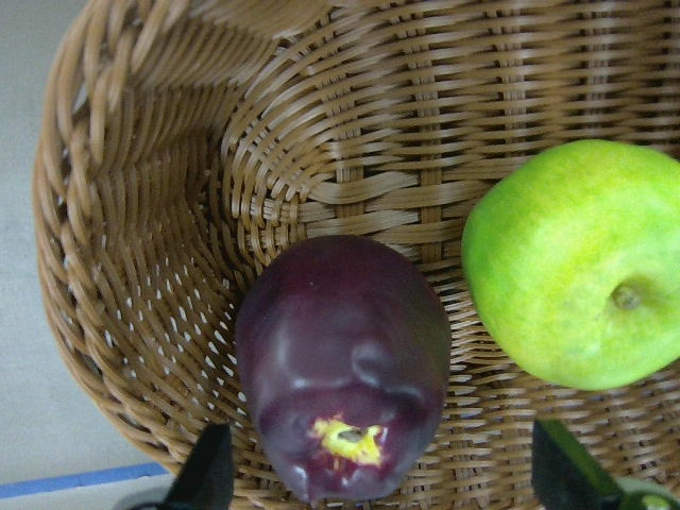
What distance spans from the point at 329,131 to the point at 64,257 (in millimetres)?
101

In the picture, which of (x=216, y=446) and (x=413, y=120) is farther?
(x=413, y=120)

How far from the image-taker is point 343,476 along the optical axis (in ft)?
0.471

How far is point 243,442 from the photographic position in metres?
0.194

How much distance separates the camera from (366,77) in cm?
18.1

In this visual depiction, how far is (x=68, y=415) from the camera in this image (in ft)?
0.808

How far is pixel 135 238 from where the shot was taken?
0.526ft

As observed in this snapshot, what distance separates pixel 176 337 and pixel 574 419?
18.5cm

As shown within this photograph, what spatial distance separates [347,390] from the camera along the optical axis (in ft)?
0.447

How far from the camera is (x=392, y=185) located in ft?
0.655

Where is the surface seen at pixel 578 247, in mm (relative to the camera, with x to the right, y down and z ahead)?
(71, -2, 148)

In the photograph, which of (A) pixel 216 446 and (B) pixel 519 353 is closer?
(A) pixel 216 446

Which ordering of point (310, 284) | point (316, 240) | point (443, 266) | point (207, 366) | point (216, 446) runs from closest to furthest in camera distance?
point (216, 446)
point (310, 284)
point (316, 240)
point (207, 366)
point (443, 266)

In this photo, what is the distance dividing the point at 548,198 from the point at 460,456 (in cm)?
12.8

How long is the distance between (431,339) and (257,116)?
0.103 metres

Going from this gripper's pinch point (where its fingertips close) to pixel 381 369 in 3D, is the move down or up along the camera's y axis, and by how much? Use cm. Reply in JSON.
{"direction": "up", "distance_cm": 2.6}

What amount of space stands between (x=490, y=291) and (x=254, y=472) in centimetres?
11.2

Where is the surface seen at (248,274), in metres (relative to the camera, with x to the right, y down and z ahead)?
(-0.040, 0.008, 0.212)

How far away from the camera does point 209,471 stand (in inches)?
4.80

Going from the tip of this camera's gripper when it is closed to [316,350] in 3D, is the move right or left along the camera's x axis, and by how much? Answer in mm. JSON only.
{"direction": "left", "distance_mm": 19}

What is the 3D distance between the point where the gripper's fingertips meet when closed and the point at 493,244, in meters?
0.072

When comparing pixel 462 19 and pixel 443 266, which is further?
pixel 443 266

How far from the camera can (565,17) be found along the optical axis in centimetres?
18.1

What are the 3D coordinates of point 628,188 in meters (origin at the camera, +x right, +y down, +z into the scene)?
(0.085, -0.020, 0.147)

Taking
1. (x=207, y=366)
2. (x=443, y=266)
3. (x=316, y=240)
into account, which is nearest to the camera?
(x=316, y=240)

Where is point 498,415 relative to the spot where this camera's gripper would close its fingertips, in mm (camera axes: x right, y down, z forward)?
(61, 17, 70)

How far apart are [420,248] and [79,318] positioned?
13.2 cm
